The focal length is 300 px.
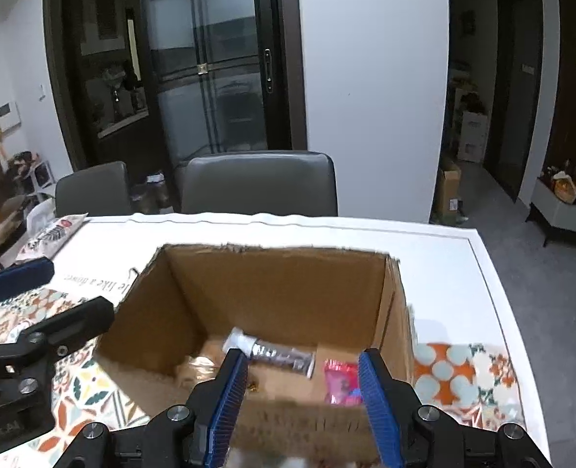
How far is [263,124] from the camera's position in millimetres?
1430

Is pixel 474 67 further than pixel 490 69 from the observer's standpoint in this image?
Yes

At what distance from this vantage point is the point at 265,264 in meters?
0.286

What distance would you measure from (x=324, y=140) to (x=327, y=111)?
0.454ft

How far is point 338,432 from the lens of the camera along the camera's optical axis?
6.56 inches

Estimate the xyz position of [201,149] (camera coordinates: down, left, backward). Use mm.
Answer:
(-478, 475, -1580)

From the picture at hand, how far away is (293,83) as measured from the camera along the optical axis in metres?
1.183

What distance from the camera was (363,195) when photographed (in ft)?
4.604

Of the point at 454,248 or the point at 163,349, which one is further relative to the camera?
the point at 454,248

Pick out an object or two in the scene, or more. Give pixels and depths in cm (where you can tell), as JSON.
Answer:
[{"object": "silver bar wrapper", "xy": [272, 354], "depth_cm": 32.4}, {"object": "open cardboard box", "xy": [181, 300], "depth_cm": 33.4}, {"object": "tan biscuit bag", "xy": [196, 369]}, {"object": "pink packet", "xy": [341, 381], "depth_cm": 28.2}]

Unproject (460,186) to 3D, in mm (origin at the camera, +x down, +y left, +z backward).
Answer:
(-483, -1566, -2433)

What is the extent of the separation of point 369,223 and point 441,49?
94.3cm

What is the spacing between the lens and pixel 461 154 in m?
2.972

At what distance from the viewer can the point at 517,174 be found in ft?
6.963

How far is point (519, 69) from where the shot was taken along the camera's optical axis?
1.888 m

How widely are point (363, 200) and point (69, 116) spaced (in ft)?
6.290

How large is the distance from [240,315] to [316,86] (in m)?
1.118

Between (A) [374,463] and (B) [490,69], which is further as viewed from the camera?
(B) [490,69]
